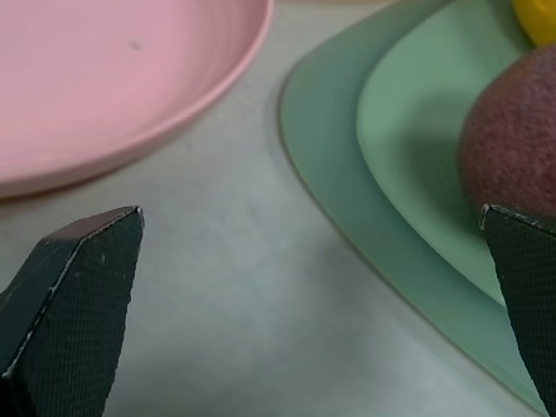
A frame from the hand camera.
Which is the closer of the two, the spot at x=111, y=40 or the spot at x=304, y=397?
The spot at x=304, y=397
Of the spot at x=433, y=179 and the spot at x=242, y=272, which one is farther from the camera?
The spot at x=433, y=179
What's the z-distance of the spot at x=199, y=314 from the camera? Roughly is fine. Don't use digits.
One hundred thirty-two millimetres
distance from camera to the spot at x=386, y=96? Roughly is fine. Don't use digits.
One hundred eighty-five millimetres
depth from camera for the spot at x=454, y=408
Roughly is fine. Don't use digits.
One hundred twenty-eight millimetres
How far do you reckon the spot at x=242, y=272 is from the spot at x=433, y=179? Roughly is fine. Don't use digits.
Seventy-one millimetres
